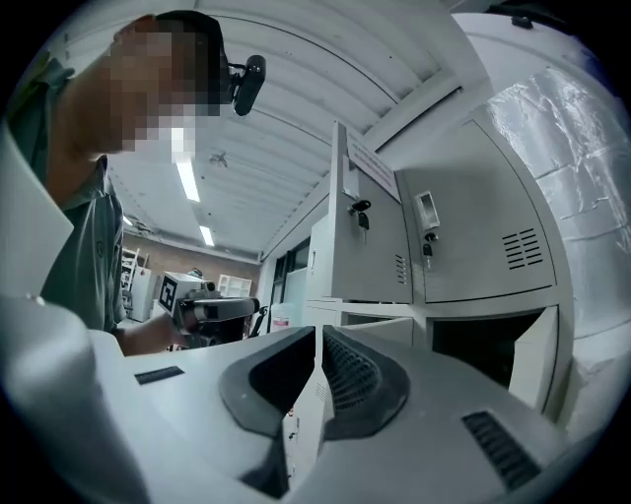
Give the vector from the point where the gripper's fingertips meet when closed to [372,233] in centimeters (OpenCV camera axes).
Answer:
(10.4, -8.5, 14.5)

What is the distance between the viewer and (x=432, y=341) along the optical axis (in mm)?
248

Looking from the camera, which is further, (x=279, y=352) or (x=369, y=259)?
(x=369, y=259)

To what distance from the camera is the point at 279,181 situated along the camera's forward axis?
6.295ft

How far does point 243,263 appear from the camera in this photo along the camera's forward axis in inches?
181.36

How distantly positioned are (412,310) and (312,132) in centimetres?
163.6

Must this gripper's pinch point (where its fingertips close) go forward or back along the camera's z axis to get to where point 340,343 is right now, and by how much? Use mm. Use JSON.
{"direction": "back", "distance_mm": 27}

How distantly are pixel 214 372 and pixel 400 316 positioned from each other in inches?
15.12

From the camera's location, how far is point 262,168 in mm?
1697

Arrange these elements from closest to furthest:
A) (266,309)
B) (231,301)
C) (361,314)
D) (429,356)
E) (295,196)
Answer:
(429,356) → (231,301) → (361,314) → (295,196) → (266,309)

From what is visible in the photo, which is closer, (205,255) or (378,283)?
(378,283)

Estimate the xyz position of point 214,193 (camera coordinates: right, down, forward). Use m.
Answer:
(-1.713, -0.976, 2.102)

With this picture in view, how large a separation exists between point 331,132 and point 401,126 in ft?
2.15

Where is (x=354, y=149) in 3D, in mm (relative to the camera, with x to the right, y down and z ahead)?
(85, -236, 296)

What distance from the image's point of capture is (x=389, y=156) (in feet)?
3.43

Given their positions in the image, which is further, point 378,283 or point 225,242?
point 225,242

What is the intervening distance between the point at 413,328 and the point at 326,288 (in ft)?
0.86

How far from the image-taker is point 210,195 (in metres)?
2.14

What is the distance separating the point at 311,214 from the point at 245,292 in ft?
11.91

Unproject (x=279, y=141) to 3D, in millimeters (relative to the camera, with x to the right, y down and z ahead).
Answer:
(-399, -1174, 1339)

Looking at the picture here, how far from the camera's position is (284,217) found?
9.162 feet

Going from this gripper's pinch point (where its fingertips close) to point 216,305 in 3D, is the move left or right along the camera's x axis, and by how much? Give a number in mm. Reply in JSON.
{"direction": "left", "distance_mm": 144}

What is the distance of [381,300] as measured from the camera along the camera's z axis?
0.23 metres

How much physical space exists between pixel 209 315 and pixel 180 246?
535.7 cm

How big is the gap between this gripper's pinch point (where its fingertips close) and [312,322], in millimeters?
613

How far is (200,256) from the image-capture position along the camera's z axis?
4013 mm

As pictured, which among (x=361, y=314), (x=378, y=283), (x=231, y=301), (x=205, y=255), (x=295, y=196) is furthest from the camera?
(x=205, y=255)
